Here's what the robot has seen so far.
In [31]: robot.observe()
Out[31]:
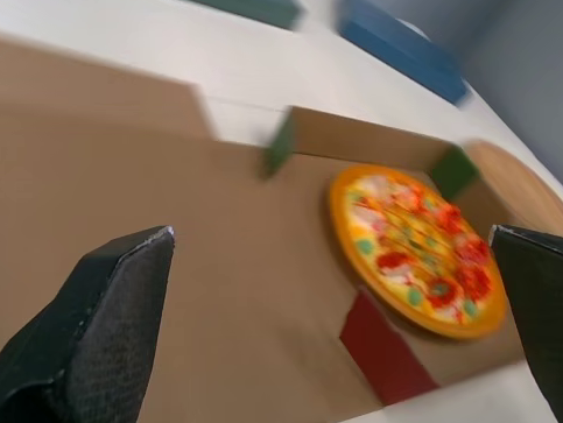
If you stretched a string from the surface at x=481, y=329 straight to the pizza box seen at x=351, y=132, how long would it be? 197 millimeters.
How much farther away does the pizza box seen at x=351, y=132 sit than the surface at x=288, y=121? 55 millimeters.
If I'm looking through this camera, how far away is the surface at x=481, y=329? 338 millimeters.
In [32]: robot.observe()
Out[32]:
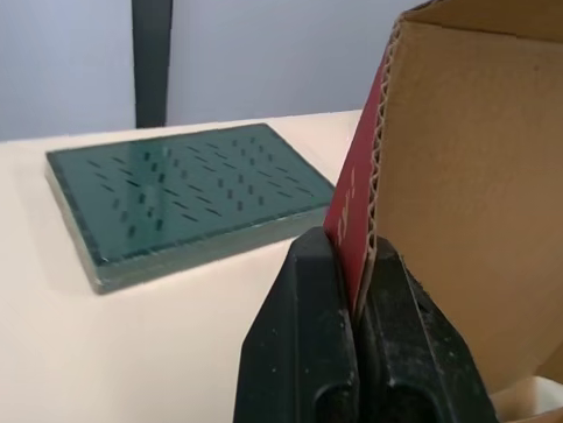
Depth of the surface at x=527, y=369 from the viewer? 300 millimeters.
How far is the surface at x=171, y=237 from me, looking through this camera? 362 millimeters.
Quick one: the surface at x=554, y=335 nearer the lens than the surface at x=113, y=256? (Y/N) Y.
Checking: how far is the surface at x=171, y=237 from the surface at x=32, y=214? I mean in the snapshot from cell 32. 133 millimeters.
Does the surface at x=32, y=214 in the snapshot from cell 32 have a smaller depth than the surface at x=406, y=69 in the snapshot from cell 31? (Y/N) Y.
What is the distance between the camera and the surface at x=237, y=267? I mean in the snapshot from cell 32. 389 millimeters.
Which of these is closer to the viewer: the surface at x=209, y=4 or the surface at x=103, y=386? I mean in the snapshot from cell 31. The surface at x=103, y=386.
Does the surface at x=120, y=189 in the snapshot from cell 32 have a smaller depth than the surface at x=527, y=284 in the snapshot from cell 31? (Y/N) N.
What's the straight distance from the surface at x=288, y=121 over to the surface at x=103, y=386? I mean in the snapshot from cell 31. 312 millimeters.
